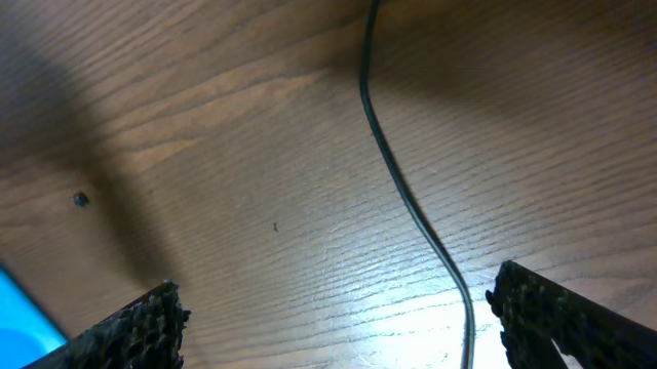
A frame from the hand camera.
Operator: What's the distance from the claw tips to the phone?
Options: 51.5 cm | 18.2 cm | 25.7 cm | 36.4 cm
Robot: 18.2 cm
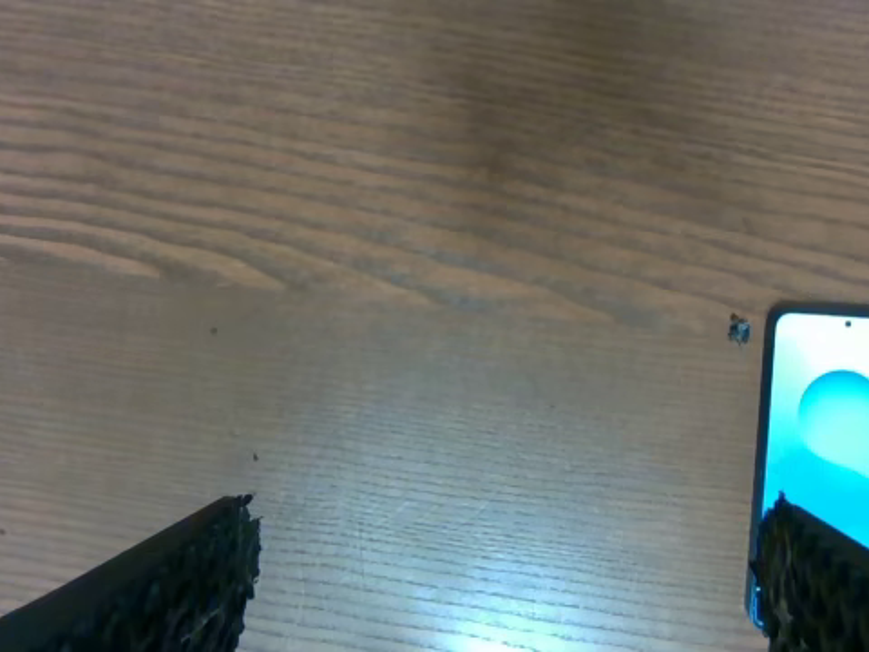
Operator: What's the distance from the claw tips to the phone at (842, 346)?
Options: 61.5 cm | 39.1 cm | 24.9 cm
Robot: 24.9 cm
